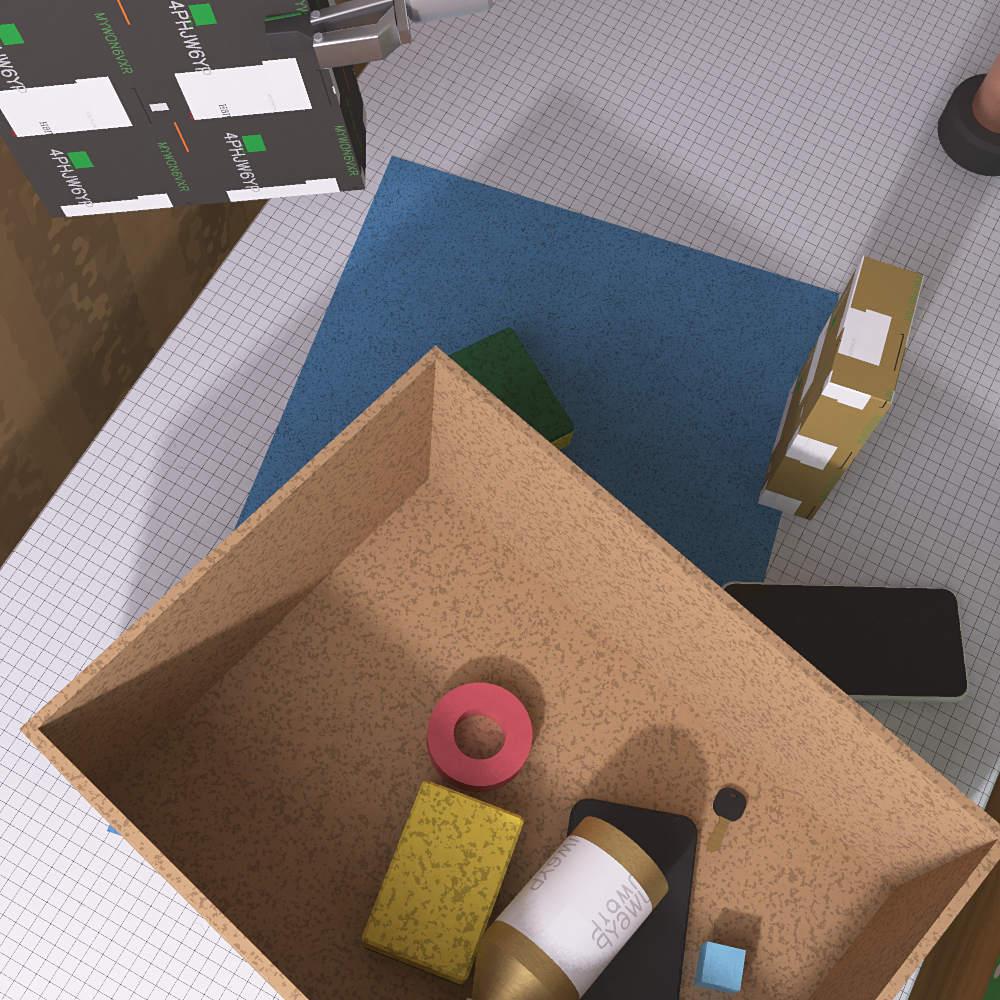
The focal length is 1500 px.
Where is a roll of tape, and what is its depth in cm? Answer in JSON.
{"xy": [491, 708], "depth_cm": 91.3}
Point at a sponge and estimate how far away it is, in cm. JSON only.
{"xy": [442, 882], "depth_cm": 85.5}
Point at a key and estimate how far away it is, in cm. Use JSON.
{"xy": [725, 814], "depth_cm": 91.3}
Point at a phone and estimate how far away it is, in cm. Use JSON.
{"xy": [869, 636], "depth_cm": 96.1}
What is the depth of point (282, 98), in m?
0.823
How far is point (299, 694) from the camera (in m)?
0.927
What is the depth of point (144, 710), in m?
0.853
